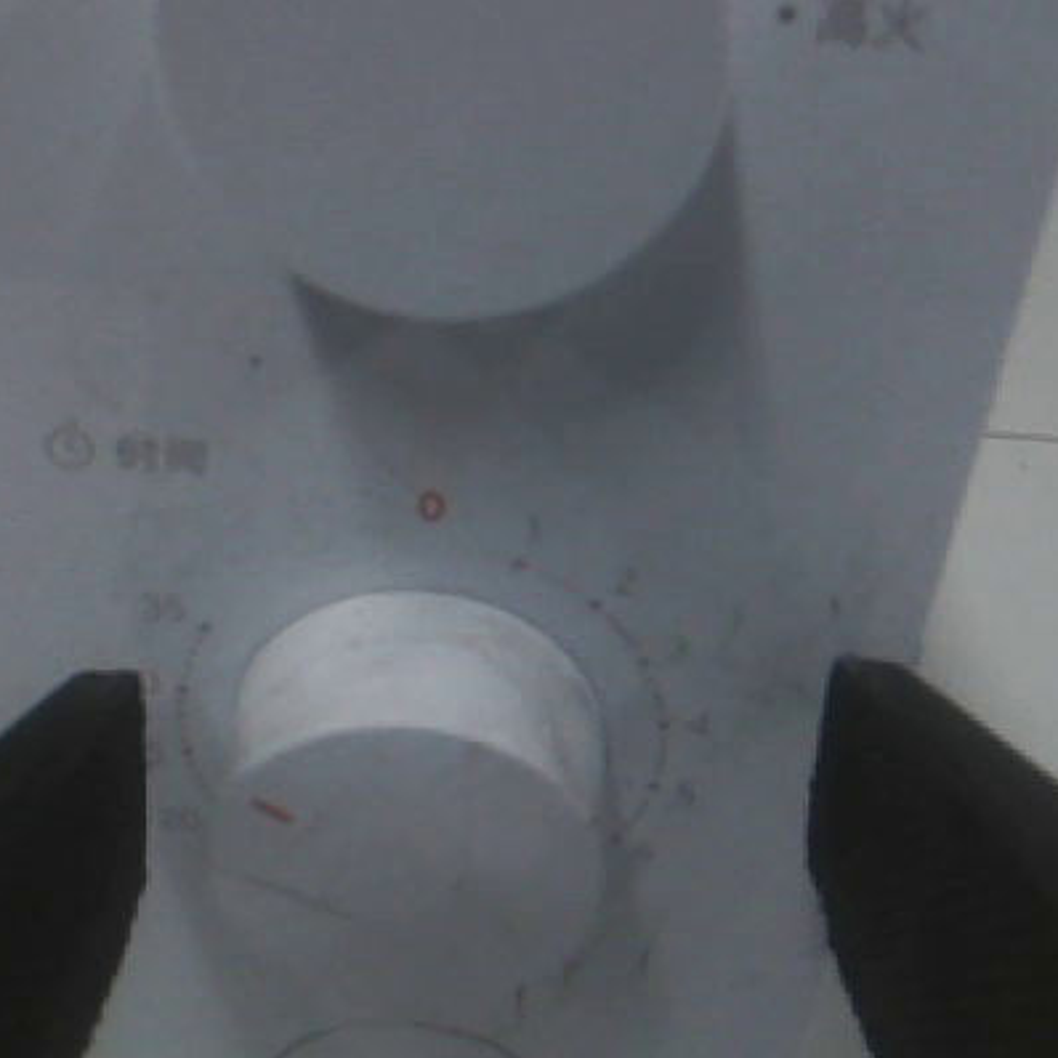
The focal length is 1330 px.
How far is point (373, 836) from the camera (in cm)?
11.7
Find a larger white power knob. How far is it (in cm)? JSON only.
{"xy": [439, 54], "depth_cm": 8.4}
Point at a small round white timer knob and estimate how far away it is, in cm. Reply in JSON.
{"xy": [413, 772], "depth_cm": 11.4}
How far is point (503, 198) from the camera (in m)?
0.088
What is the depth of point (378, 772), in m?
0.114
